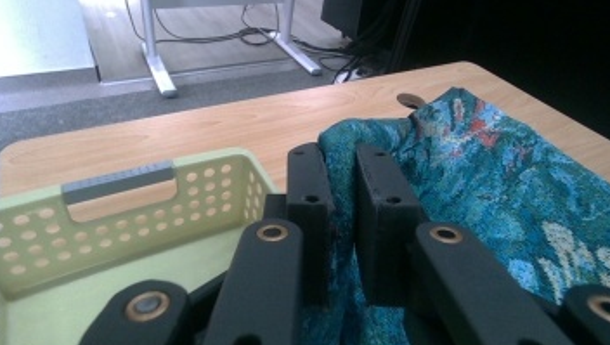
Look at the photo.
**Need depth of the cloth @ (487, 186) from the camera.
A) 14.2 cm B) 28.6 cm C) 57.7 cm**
A

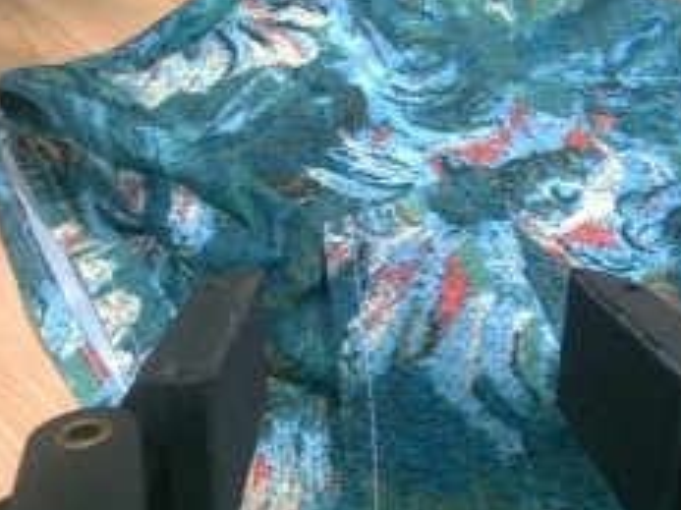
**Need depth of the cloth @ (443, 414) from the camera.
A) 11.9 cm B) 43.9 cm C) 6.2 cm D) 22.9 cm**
A

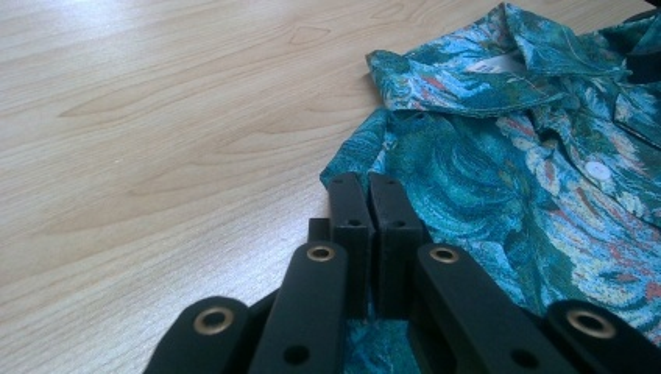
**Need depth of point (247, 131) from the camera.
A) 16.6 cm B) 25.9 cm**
A

